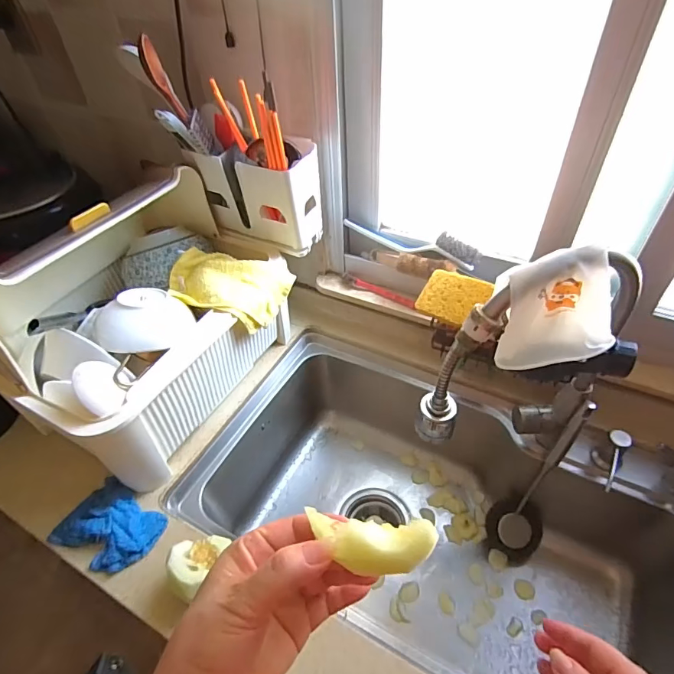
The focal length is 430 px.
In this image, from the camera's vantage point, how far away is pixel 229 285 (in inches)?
25.79

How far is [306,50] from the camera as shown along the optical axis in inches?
23.64

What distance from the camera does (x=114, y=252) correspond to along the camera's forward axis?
2.439 feet

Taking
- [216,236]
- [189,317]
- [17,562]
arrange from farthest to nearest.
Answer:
[17,562]
[216,236]
[189,317]

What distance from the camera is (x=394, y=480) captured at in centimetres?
88.8

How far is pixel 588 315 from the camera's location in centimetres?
43.9

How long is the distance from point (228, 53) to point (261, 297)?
0.37 metres

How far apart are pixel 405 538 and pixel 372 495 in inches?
27.72

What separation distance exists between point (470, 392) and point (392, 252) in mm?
300

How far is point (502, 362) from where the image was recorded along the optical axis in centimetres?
46.6

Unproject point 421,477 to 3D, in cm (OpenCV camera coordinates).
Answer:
(17.5, 29.1, 89.1)

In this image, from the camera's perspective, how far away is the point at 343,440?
0.95m

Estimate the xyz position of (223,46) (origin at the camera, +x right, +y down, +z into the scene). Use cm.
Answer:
(-17.1, -43.8, 64.7)

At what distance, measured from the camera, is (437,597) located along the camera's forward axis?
726 mm

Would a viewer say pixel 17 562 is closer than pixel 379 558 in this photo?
No

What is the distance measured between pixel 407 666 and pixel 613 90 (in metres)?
0.68

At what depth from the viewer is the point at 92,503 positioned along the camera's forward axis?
0.62 metres

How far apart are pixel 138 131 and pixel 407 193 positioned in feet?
1.85

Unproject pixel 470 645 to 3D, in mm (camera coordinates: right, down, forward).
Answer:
(212, 488, 677)

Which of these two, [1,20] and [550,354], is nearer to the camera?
[550,354]

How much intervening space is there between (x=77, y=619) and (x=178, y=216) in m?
1.42

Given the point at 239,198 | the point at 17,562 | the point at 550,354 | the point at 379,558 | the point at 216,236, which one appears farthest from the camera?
the point at 17,562

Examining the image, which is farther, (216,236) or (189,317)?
(216,236)
